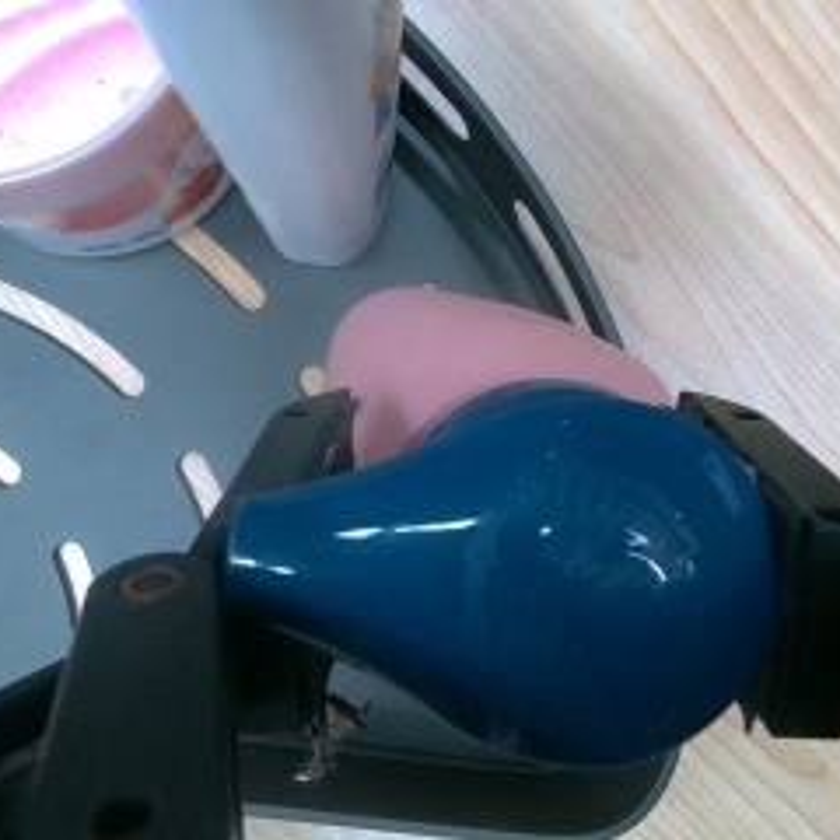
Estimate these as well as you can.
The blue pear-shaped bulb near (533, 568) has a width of 4.4 cm.
